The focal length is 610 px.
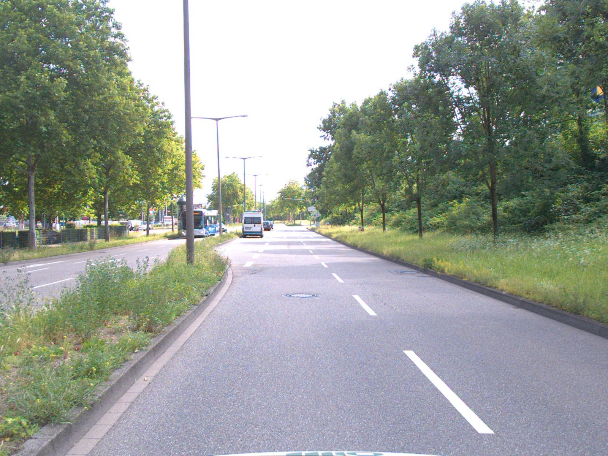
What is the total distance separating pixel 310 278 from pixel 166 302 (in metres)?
8.99

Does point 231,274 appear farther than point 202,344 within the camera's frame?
Yes

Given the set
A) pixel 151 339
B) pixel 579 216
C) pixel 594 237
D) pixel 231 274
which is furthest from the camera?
pixel 579 216

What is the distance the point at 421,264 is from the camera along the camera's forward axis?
832 inches

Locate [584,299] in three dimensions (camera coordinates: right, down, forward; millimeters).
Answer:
(4594, 1117, 10064)

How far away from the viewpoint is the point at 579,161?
111 feet

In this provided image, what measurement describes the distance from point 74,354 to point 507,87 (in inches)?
840

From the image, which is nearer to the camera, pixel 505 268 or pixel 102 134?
pixel 505 268

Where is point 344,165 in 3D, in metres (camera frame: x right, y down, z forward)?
(3.71, -5.48, 56.06)

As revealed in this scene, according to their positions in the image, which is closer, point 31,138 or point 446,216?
point 31,138

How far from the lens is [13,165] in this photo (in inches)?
1339

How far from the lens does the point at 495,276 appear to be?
48.4ft

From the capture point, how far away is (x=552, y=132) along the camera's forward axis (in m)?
33.4

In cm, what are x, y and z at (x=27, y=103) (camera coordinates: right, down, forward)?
(-1376, -592, 3042)

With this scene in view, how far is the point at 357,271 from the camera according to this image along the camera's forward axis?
812 inches

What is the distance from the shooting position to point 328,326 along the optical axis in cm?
932

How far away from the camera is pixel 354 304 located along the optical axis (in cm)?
1211

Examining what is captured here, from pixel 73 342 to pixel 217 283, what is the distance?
7.32 m

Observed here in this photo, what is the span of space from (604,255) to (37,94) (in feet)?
86.7

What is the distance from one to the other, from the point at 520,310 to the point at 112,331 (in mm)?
7481

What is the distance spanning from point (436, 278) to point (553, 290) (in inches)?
279

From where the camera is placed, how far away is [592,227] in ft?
73.1

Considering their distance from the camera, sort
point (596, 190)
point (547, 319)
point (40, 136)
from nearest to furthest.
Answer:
point (547, 319)
point (596, 190)
point (40, 136)
